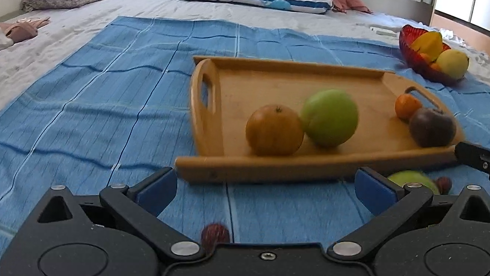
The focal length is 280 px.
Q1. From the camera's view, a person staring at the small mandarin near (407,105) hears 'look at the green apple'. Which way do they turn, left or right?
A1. Left.

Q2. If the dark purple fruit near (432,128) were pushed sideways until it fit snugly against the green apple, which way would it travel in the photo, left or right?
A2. Left.

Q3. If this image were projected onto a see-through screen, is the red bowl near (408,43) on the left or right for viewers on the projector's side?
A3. Right.

